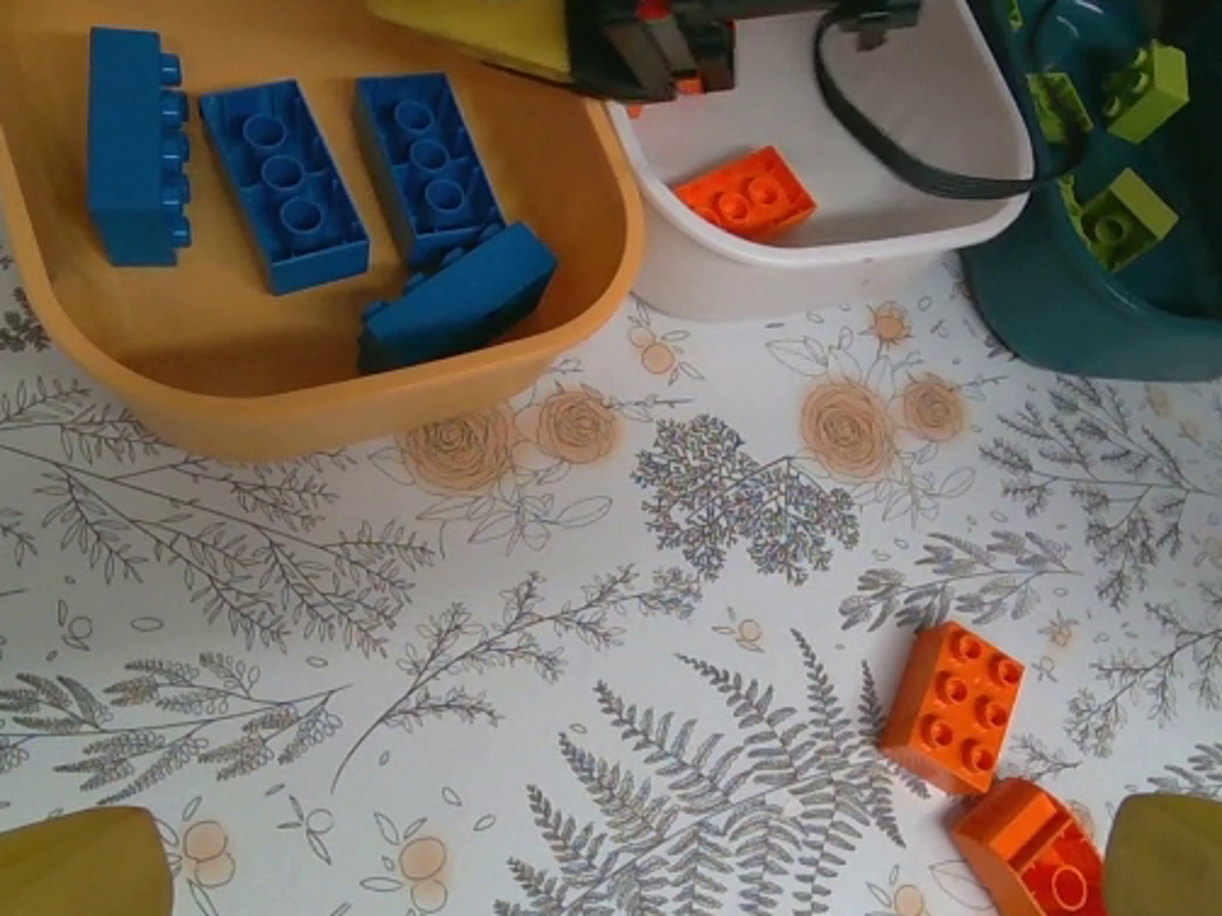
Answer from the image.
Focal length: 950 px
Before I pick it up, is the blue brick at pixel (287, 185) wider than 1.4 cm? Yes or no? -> Yes
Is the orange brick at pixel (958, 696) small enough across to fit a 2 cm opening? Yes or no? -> No
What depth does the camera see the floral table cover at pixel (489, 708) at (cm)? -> 28.4 cm
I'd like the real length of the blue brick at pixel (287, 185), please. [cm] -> 6.8 cm
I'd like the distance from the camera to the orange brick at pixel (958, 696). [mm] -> 309 mm
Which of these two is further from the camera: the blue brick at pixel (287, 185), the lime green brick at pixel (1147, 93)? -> The lime green brick
